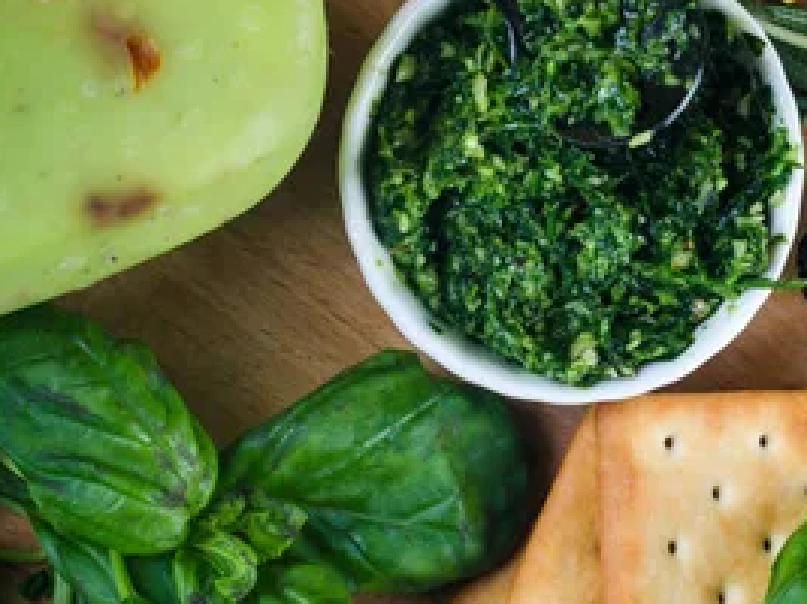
Let me know the depth of the white ceramic bowl.
Answer: 43.0 centimetres
How far is the white ceramic bowl at (x=400, y=291) from the green pesto sauce at (x=566, y=200)?
Answer: 2.9 centimetres
camera to the green pesto sauce distance pls
Answer: 42.7 centimetres
Range to the point at (x=479, y=176)?
Answer: 42.3 centimetres
What's the camera's distance to the point at (x=772, y=104)?
Answer: 43.3 centimetres
